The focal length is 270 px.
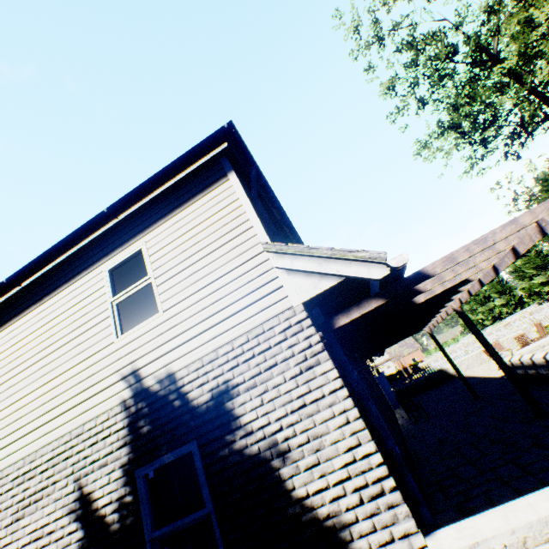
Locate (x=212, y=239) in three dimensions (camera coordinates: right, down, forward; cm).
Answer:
(-105, -59, 464)

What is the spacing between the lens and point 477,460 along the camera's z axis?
5.78 meters

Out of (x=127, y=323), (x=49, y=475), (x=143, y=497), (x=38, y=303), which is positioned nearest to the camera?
(x=143, y=497)

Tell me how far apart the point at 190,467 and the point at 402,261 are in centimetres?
404

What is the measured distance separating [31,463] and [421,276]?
6.66 metres

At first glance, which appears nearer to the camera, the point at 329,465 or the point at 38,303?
the point at 329,465

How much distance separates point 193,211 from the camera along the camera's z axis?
5.00m

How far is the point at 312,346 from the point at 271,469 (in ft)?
4.92

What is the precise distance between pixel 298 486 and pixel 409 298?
9.79 feet

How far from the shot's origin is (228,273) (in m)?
4.31

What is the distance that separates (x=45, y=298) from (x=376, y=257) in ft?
21.0

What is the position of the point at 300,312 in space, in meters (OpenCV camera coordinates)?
(0.35, 0.52, 3.71)

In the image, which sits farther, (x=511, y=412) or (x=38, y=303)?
(x=511, y=412)

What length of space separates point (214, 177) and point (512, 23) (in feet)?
77.6

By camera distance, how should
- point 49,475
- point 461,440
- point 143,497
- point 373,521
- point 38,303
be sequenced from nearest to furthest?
point 373,521 < point 143,497 < point 49,475 < point 38,303 < point 461,440

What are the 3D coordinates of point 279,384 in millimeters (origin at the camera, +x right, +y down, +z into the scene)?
(60, 1409, 3508)

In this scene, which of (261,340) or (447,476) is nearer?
(261,340)

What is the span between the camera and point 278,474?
3.19 metres

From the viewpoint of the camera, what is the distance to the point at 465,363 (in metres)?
19.2

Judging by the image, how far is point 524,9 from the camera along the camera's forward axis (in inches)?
613

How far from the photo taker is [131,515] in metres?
3.62

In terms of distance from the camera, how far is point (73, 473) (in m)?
4.12

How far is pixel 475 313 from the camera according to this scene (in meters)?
58.5
